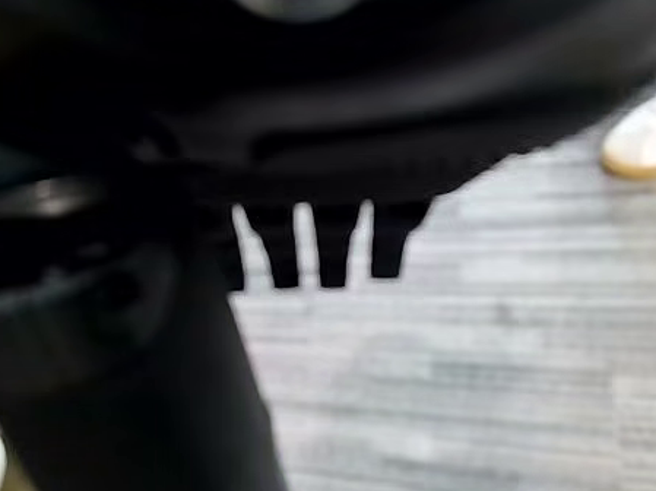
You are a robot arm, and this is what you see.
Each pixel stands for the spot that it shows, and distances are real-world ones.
Q1. What distance is there between pixel (12, 367) and pixel (358, 411)? Use a full sentence.
A1. The vector from pixel (12, 367) to pixel (358, 411) has a length of 566 mm.

Q2. Find the depth of pixel (384, 311). Tell me briefly.
A2. Looking through the camera, pixel (384, 311) is about 640 mm away.

Q3. Find the distance between pixel (50, 173) and the camera. Use a full sentence.
A3. The estimated depth of pixel (50, 173) from the camera is 62 mm.

Q4. Give me the range from the camera to pixel (168, 446). Tell me briefly.
A4. Pixel (168, 446) has a depth from the camera of 74 mm.

Q5. Along the viewing direction, how far away is pixel (449, 357)? Tell me briefly.
A5. Looking through the camera, pixel (449, 357) is about 581 mm away.

Q6. Give me the range from the camera to pixel (475, 253). Tell me briefly.
A6. The camera is separated from pixel (475, 253) by 640 mm.

Q7. In this image, is pixel (358, 411) over 880 mm away from the camera? (yes/no)
A7. no

